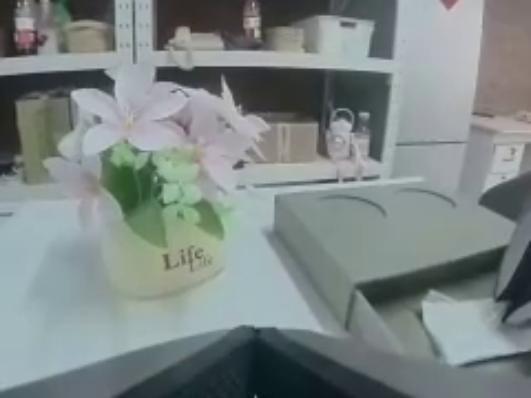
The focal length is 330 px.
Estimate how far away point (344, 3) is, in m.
1.571
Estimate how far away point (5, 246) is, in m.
0.349
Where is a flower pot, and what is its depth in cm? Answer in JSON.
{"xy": [142, 270], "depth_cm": 27.2}
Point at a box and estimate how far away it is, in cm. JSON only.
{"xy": [379, 246], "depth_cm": 28.3}
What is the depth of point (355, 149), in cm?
132.7
